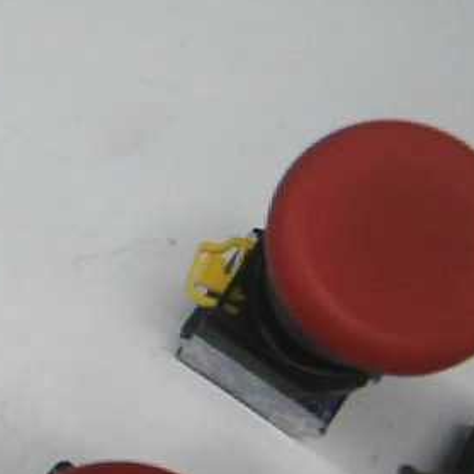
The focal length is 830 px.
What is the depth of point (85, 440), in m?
0.186
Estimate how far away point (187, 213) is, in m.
0.200
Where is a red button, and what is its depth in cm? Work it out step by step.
Location: (395, 242)
Edges: (395, 121), (395, 372)
Size in pixels = 372 − 121 = 251 px
Actual size ≈ 3.8 cm
Distance = focal length × actual size / size in pixels = 830 × 3.8 / 251 = 12.6 cm
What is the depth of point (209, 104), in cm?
20.8
